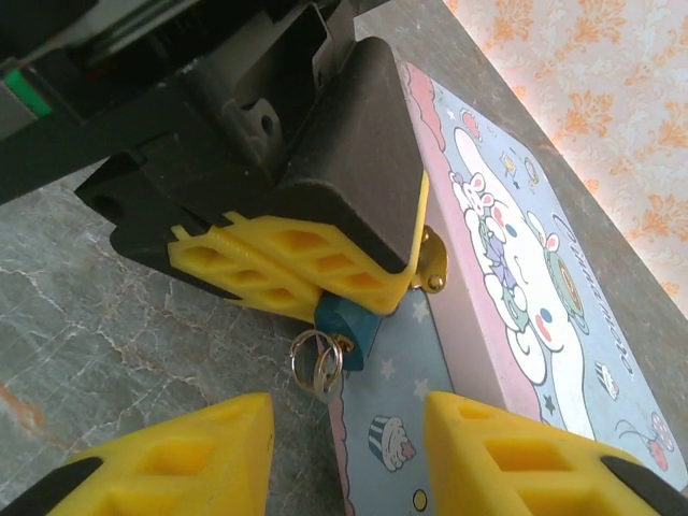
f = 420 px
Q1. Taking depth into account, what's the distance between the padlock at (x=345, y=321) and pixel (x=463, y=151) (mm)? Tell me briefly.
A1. My estimate is 105mm.

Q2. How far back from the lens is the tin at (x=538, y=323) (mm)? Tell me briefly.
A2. Approximately 147mm.

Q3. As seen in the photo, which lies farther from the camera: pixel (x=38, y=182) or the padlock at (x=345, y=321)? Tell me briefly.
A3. The padlock at (x=345, y=321) is the farther one.

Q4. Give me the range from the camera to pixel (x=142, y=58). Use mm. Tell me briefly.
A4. 67mm.

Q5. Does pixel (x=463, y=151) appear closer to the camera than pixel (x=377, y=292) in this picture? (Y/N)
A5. N

